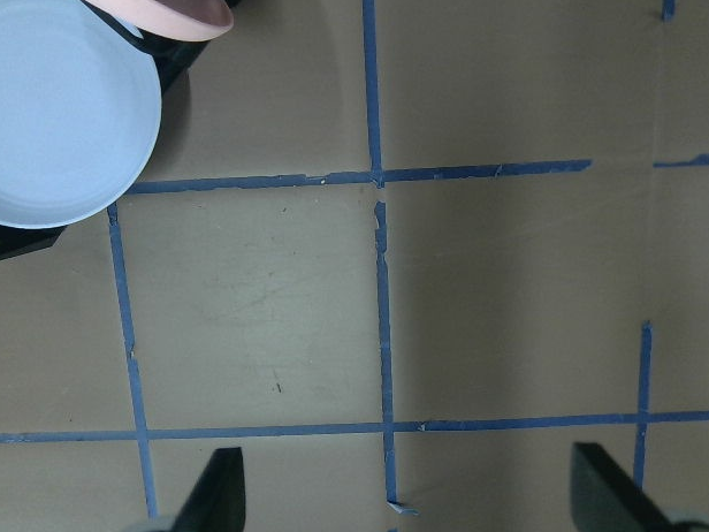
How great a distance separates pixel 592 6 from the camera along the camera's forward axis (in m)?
0.430

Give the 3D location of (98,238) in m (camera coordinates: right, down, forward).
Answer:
(-0.232, -0.025, 0.487)

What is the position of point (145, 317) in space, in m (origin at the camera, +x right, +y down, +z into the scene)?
(-0.194, 0.048, 0.499)

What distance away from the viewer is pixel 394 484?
20.65 inches

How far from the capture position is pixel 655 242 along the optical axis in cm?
46.5

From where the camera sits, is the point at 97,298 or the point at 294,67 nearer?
the point at 294,67

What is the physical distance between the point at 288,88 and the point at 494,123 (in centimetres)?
17.7

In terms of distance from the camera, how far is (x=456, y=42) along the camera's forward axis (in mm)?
440

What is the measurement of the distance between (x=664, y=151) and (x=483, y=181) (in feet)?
0.503

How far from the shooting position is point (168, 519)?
542 millimetres

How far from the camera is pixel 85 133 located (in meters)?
0.449

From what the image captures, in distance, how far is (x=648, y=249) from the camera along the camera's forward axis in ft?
1.532

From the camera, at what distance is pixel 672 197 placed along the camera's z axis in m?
0.457

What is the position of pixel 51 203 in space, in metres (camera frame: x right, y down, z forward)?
(-0.250, -0.052, 0.442)

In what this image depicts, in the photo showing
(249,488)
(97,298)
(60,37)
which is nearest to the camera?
(60,37)

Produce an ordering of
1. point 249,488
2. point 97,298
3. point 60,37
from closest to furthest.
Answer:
point 60,37
point 97,298
point 249,488

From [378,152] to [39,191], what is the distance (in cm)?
28.5

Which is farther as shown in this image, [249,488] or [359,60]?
[249,488]

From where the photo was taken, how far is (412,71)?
1.463 ft

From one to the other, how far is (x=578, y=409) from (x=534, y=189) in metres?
0.213

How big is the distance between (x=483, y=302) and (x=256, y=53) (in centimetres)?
29.3

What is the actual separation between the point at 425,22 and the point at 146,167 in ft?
0.881

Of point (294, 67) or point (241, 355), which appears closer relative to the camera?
point (294, 67)
